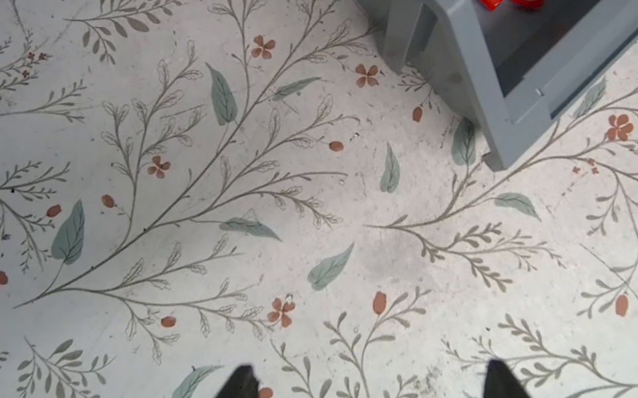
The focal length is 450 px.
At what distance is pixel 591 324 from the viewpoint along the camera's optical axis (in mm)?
243

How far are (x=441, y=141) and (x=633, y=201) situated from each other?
0.112 meters

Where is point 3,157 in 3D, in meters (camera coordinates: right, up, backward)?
(-0.179, 0.024, -0.275)

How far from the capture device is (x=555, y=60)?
18.3 cm

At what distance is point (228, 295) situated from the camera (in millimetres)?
264

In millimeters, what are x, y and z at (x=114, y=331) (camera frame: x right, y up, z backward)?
(-111, -66, -271)

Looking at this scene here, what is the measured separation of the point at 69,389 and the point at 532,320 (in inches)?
10.07

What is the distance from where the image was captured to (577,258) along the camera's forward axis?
9.55 inches

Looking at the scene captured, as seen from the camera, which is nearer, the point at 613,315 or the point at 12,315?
the point at 613,315

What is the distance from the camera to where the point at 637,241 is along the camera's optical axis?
239mm

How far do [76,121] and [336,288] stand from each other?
0.174 metres

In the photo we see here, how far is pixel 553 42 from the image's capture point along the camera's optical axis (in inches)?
7.43

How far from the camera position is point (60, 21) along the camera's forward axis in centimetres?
27.0

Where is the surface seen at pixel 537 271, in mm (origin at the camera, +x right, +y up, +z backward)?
(122, -37, -245)

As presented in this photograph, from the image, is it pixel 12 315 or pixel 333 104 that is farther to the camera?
pixel 12 315

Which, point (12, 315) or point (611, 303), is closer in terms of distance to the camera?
point (611, 303)

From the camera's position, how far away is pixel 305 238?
0.847 feet

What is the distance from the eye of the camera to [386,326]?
255mm

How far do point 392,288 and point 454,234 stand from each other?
1.75 inches

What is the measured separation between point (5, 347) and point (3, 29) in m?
0.170

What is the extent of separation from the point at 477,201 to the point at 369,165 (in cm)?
6.4
